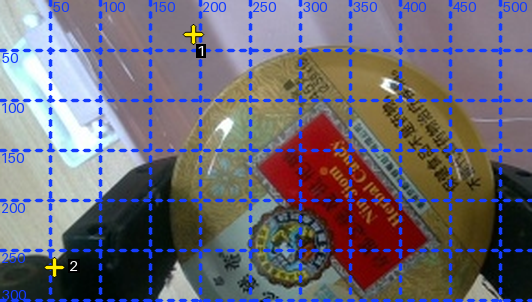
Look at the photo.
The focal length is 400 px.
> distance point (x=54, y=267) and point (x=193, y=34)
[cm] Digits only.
20.1
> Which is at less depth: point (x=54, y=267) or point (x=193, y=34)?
point (x=54, y=267)
